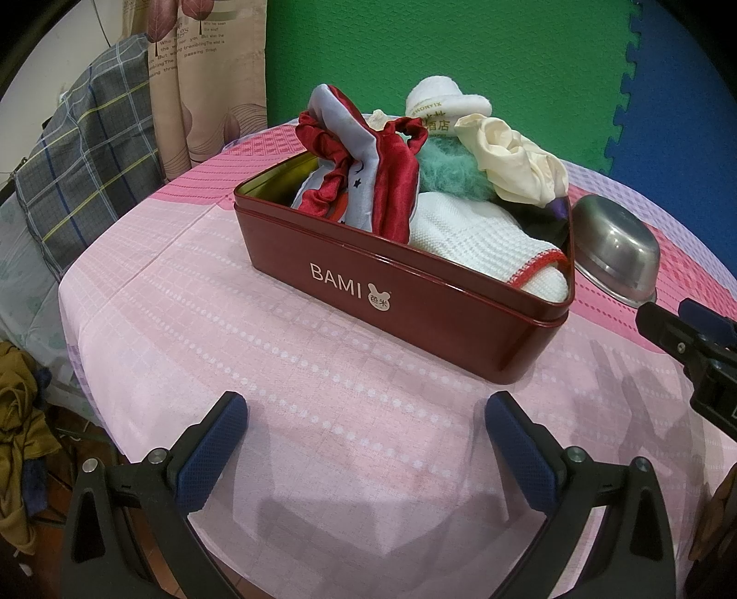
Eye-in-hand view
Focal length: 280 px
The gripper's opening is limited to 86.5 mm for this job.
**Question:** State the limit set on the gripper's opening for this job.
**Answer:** The gripper's opening is limited to 86.5 mm.

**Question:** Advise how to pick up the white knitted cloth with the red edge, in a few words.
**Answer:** Pinch a loose fold and lift gently.

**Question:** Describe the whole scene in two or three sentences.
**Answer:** A dark red tin marked BAMI sits on a pink patterned cloth, filled with fabric items in red, grey, green, cream and white. A shiny metal bowl-shaped object is beside it, and green and blue panels stand behind. Black gripper fingers with blue pads reach in from the bottom, and fabric hangs at the left.

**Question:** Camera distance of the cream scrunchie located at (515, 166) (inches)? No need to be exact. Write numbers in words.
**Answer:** four inches

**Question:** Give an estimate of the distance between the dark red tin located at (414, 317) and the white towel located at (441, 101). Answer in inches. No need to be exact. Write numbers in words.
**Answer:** six inches

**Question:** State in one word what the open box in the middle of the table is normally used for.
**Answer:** Storage

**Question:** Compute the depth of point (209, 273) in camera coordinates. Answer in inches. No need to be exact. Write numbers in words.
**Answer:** six inches

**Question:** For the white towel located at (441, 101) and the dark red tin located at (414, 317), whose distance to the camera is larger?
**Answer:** the white towel

